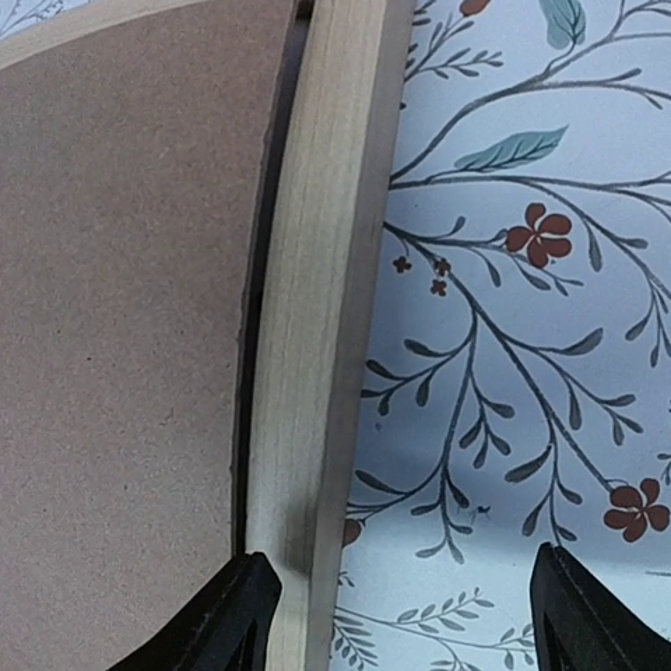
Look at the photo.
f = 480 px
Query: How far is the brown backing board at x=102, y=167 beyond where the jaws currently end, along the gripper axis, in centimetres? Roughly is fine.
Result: around 7 centimetres
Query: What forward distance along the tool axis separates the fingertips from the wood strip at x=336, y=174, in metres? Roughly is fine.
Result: around 0.05 metres
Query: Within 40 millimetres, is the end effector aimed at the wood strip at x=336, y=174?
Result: no
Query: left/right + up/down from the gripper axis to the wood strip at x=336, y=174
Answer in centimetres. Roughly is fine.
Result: 1 centimetre to the left / 8 centimetres up
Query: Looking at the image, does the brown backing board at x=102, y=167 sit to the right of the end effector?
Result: no
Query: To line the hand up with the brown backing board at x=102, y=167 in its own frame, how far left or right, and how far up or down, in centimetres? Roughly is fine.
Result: 9 centimetres to the left / 8 centimetres up
